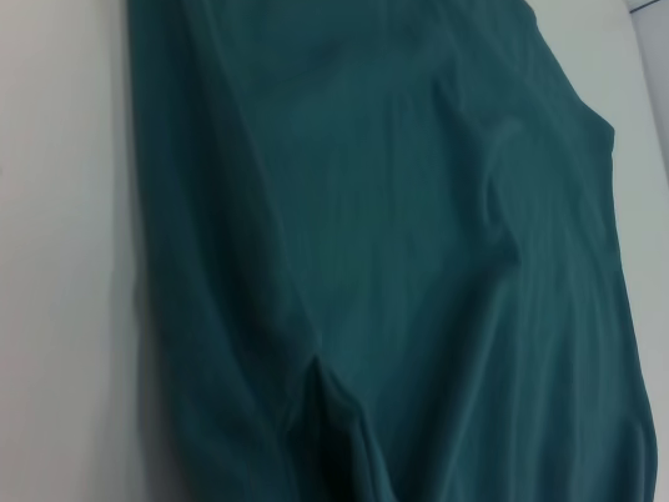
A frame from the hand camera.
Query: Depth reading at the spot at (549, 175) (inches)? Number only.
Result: 21.1
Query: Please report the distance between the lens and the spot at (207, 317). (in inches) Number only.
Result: 8.3
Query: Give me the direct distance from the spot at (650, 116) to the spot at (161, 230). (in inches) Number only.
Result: 35.9
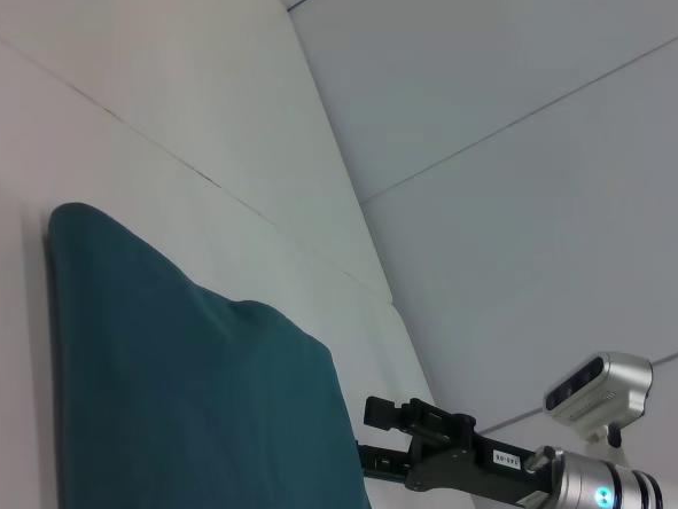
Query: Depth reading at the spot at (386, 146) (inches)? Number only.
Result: 42.7
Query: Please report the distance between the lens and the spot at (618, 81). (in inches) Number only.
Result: 38.0
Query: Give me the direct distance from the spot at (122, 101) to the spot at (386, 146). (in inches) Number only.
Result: 24.9
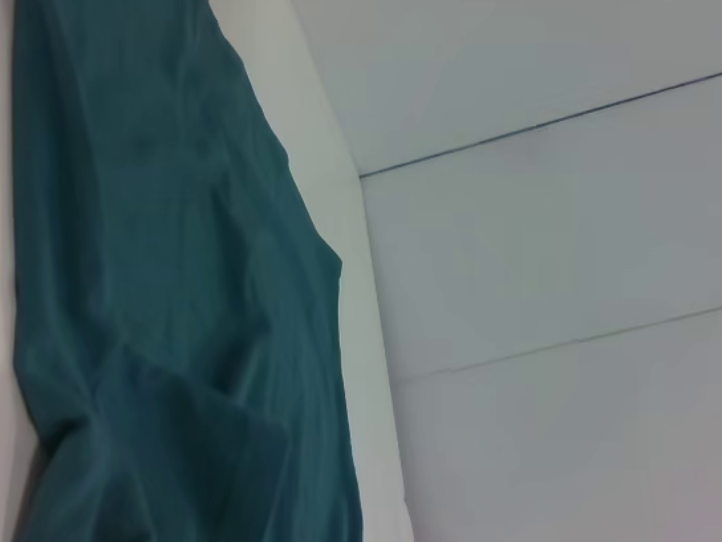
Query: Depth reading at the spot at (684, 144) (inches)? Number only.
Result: 48.0
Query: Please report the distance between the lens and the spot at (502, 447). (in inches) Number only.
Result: 41.1
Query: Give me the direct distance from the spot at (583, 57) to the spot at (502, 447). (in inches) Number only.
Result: 23.1
